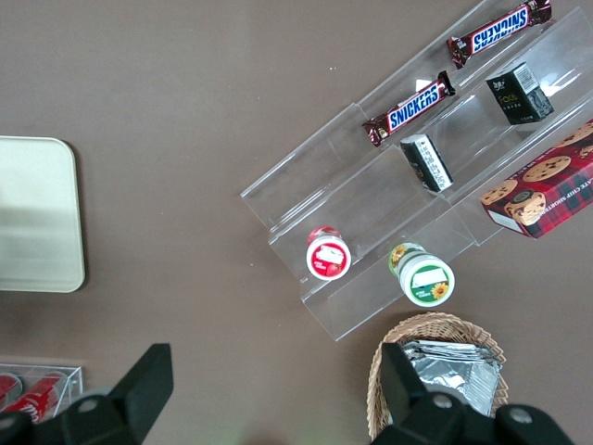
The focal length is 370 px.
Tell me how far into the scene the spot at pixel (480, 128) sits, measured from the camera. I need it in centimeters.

57.0 centimeters.

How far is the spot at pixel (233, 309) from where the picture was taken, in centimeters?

62.5 centimeters.

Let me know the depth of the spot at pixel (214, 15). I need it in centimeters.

53.2 centimeters.

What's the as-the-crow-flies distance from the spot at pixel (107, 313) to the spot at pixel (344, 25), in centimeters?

59.9 centimeters.

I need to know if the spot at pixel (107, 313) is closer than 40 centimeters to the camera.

No.

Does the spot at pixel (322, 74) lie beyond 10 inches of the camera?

Yes.

